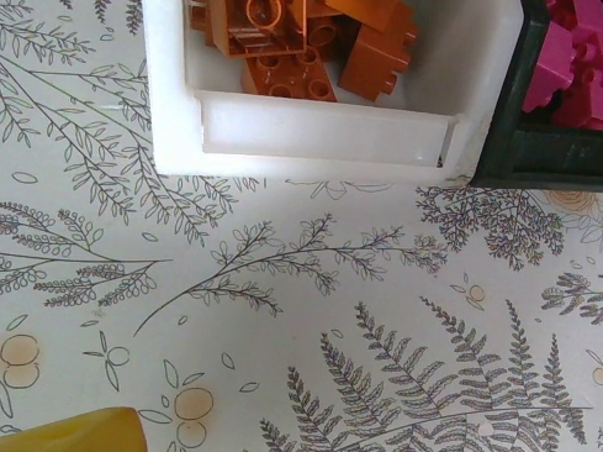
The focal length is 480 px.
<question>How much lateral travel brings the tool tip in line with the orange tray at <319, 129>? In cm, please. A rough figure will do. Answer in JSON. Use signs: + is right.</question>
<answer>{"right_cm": -2}</answer>
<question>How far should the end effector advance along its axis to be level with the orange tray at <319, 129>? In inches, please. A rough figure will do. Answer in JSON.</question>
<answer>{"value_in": 4}</answer>
